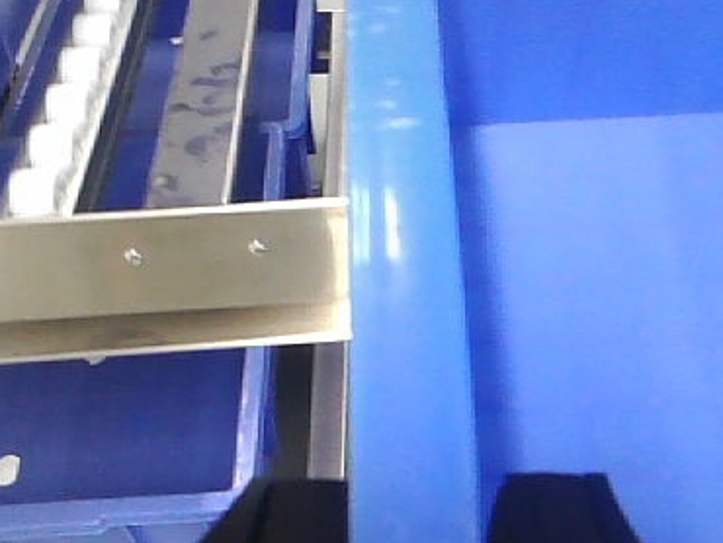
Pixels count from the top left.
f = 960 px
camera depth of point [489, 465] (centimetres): 32.5
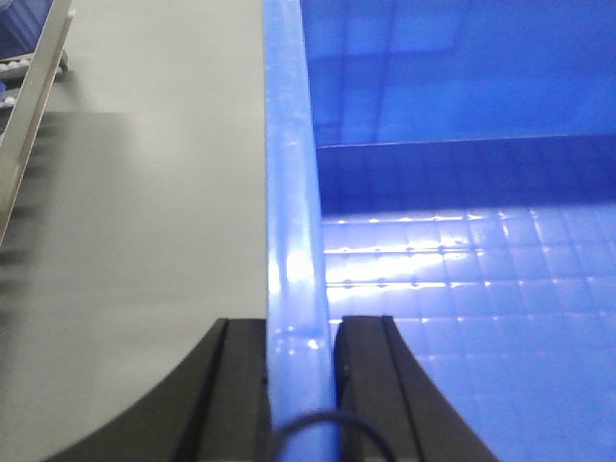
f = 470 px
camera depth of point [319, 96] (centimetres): 31.7
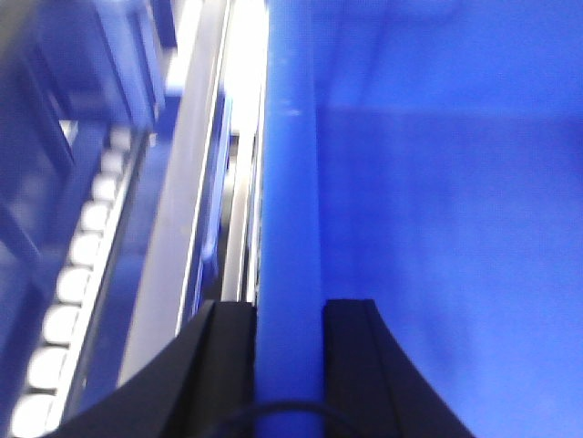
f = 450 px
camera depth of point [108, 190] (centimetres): 48.5
